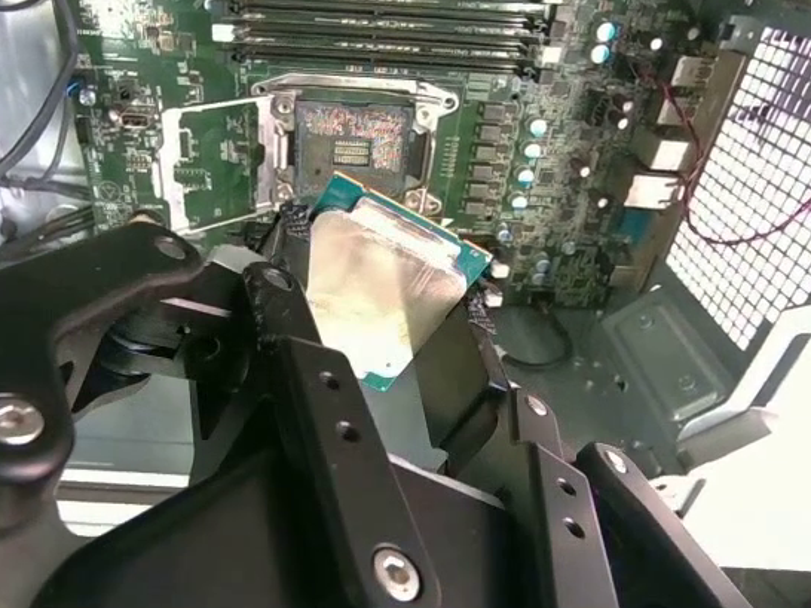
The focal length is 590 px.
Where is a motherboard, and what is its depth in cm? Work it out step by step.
Position in the image: (489, 94)
Endpoints: (77, 136), (684, 136)
Size in the image = 684 − 77 = 607 px
True size ≈ 29.9 cm
Distance from the camera = focal length × true size ÷ size in the image = 590 × 29.9 ÷ 607 = 29.1 cm
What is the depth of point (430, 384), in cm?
14.7
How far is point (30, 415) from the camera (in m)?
0.06
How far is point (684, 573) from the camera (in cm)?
8.8
